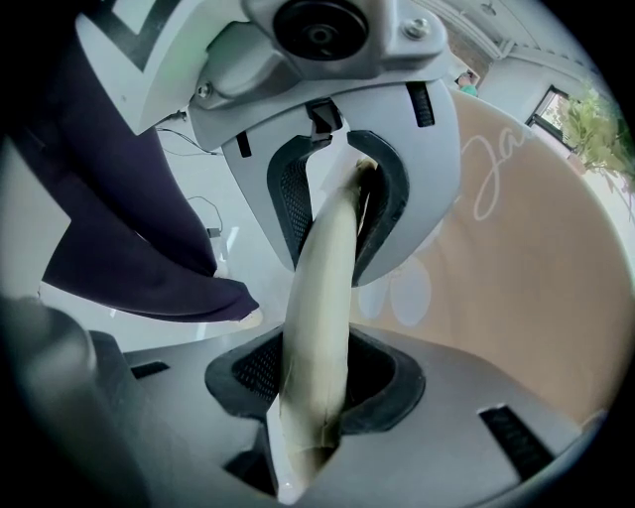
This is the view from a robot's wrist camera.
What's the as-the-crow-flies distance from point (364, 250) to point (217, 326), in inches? Somewhere around 29.6 in.
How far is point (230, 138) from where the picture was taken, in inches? Depth: 2.6 in.
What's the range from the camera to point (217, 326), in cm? Looks like 56.2 cm.
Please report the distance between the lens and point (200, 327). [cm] That's 55.2 cm.
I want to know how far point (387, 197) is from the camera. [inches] Estimated at 3.1 in.
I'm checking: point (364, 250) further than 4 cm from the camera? Yes.
